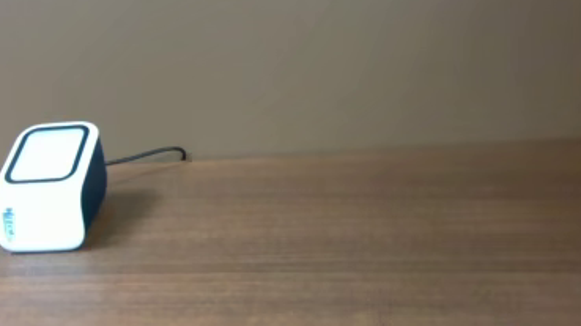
Where in the image do you see the scanner, and how far from the camera (in centimeters)? If it isn't there, say skip.
(48,188), 45 cm

How much farther than pixel (477,265) is pixel (395,3) from the camera? No need to be exact.
14 cm.

Estimate how far from the lens pixel (358,202) is. No need to be exact.
52 cm.

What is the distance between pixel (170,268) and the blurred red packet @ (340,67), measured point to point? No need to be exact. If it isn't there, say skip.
skip

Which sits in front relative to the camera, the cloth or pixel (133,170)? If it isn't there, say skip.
skip

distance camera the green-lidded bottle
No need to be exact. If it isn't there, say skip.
skip

